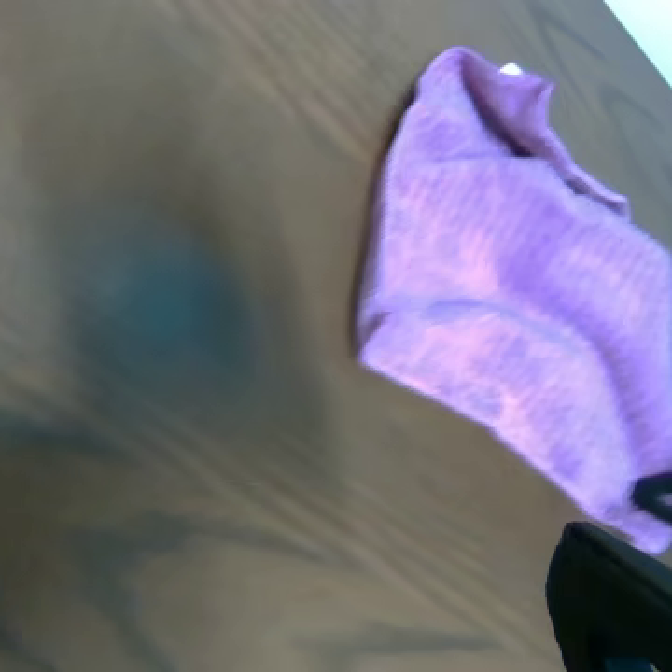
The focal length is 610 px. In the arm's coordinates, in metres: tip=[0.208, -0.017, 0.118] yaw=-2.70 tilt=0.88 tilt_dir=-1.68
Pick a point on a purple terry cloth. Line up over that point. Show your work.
Purple terry cloth: pixel (516, 320)
Going straight down, the gripper lands at: (46, 520)
Offset right in the picture ~ 0.227 m
Offset up in the picture ~ 0.103 m
Picture right, in the arm's axes = (cos(yaw), sin(yaw)) = (cos(-2.70), sin(-2.70)) = (-0.904, -0.427)
Picture up, in the arm's axes = (-sin(yaw), cos(yaw)) = (0.427, -0.904)
Move = offset right * picture right + offset up * picture up = 0.227 * (-0.904, -0.427) + 0.103 * (0.427, -0.904) = (-0.161, -0.190) m
New position = tip + move = (0.208, -0.017) + (-0.161, -0.190) = (0.047, -0.207) m
Length of the move = sqrt((-0.161)**2 + (-0.190)**2) = 0.249 m
Lined up before moving (within 0.02 m)? 0.249 >= 0.02, so no
